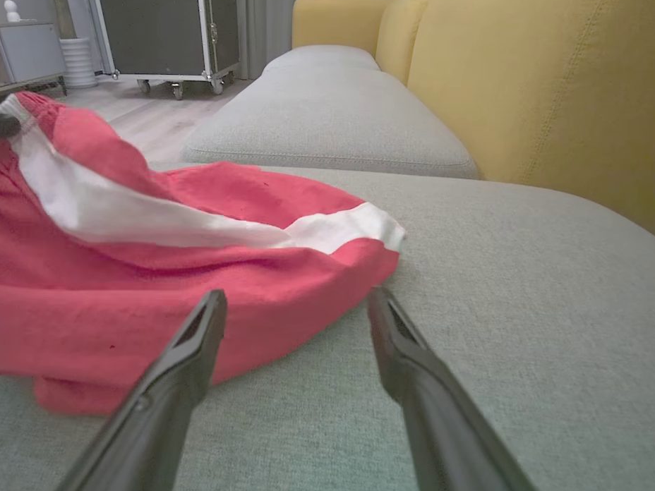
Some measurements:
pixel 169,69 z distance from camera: 239.2 cm
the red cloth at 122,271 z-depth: 17.2 cm
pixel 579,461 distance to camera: 16.0 cm
